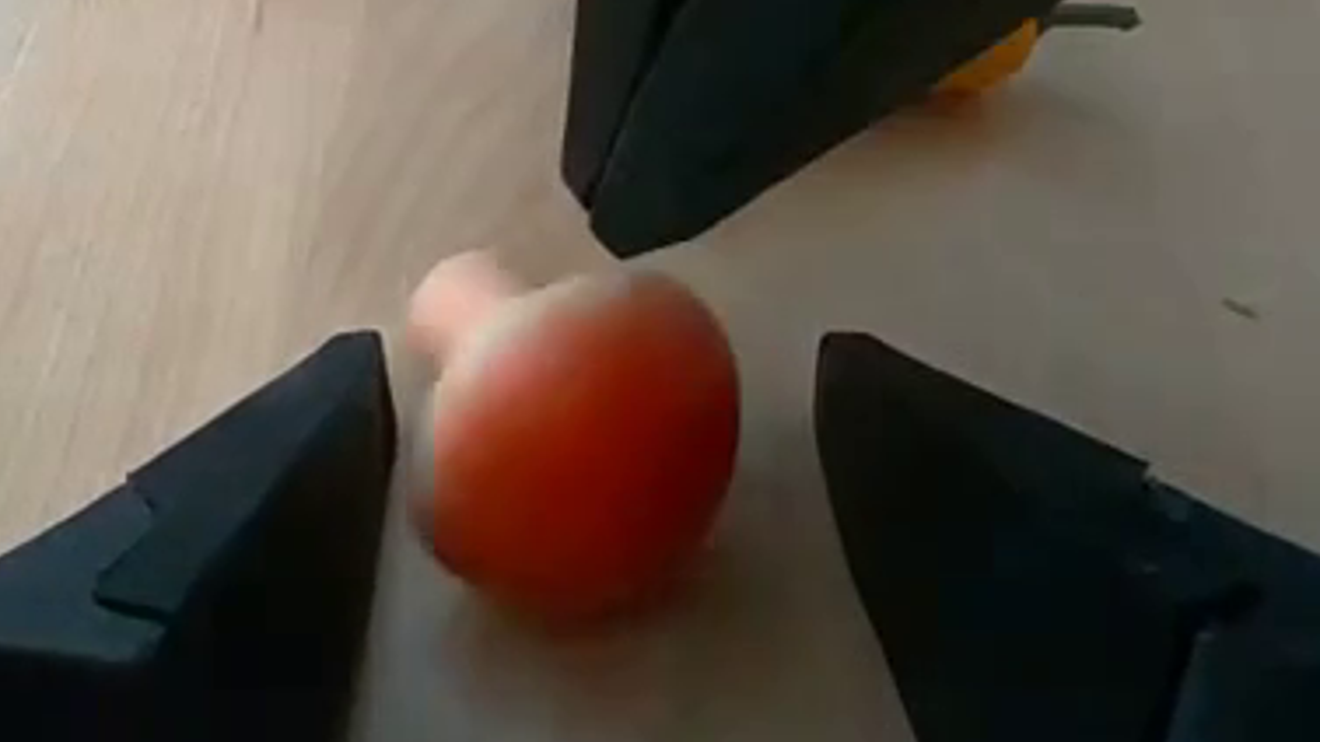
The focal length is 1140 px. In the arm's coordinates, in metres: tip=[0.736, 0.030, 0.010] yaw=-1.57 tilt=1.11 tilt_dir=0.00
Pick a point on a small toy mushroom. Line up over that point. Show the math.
Small toy mushroom: at (579, 449)
Going straight down, the gripper lands at: (604, 408)
Gap right in the image ≈ -0.004 m
Gap up in the image ≈ -0.017 m
Image right, in the arm's axes = (cos(yaw), sin(yaw)) = (cos(-1.57), sin(-1.57)) = (0.001, -1.000)
Image up, in the arm's axes = (-sin(yaw), cos(yaw)) = (1.000, 0.001)
Move = gap right × image right + gap up × image up = -0.004 × (0.001, -1.000) + (-0.017) × (1.000, 0.001) = (-0.017, 0.004) m
Target = tip + move = (0.736, 0.030) + (-0.017, 0.004) = (0.719, 0.034) m
Length of the move = √((-0.017)² + 0.004²) = 0.017 m
Lined up to begin with (within 0.02 m)? 0.017 < 0.02, so yes
